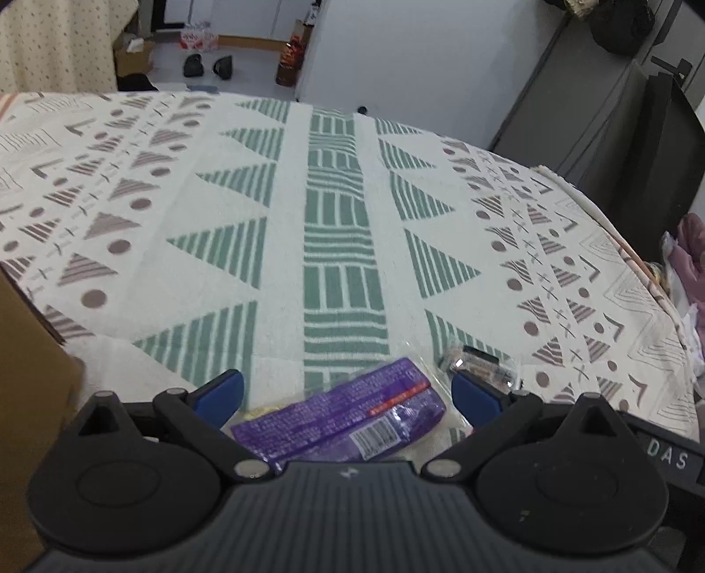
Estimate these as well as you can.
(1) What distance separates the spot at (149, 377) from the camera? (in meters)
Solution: 0.147 m.
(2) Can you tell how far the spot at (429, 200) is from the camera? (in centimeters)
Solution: 31.5 cm.
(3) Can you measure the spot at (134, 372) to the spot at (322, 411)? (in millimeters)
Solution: 103 mm.
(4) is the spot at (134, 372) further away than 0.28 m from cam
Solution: No.
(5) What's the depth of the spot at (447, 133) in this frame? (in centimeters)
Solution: 135.1 cm.
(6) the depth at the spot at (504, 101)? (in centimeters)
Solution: 118.8 cm.
